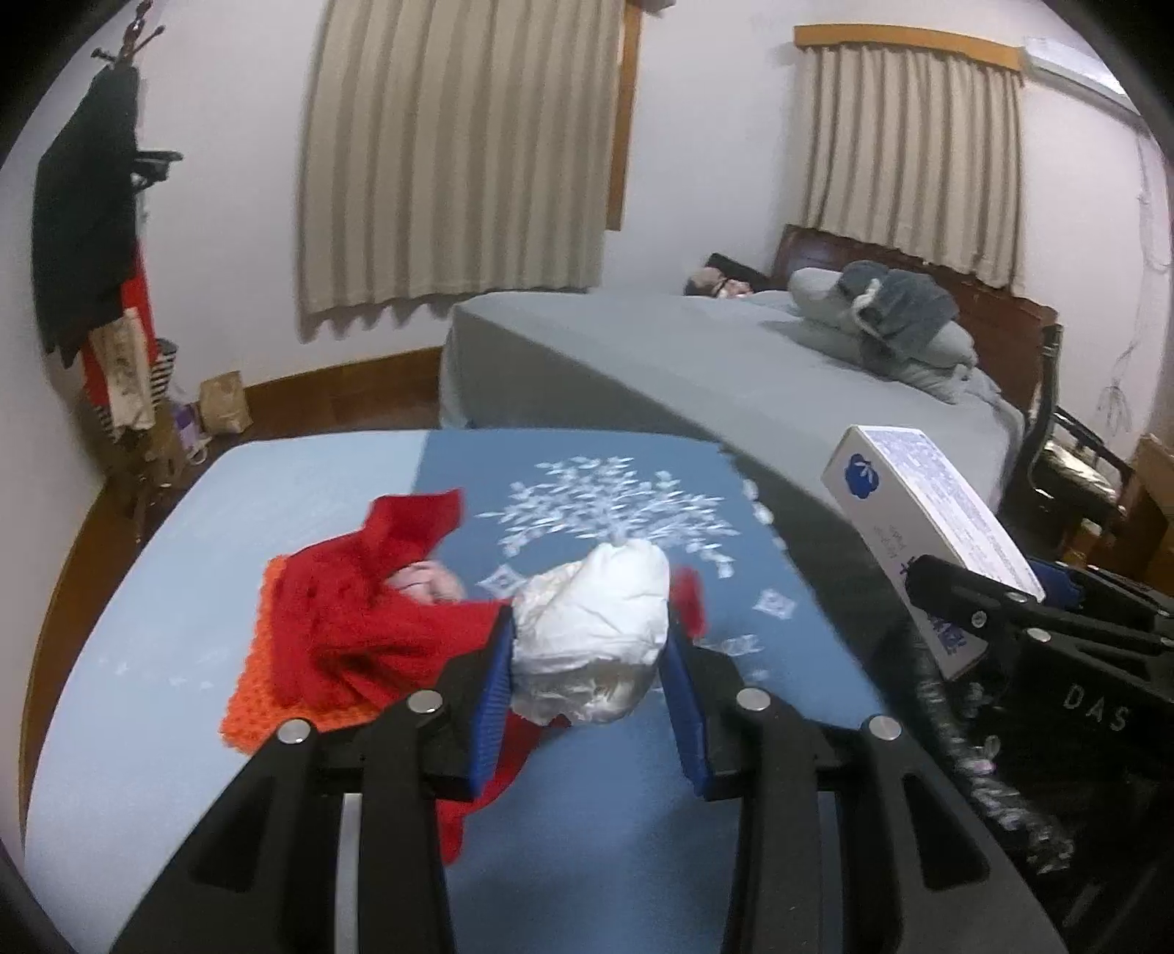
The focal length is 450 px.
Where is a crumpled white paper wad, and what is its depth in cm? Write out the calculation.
Pixel: (595, 632)
Endpoints: (515, 631), (668, 633)
Span in the image = sqrt((668 - 515)**2 + (633 - 631)**2) = 153 px
Physical span ~ 3.6 cm
Distance from the camera = focal length * physical span / span in the image = 450 * 3.6 / 153 = 10.6 cm
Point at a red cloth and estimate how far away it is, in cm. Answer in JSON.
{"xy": [367, 610], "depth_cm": 21.9}
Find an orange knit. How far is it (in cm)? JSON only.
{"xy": [250, 705], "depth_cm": 16.4}
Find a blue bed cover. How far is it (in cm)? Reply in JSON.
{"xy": [624, 500], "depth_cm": 39.7}
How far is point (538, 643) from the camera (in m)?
0.098
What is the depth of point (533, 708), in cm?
10.3
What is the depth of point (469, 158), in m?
1.578
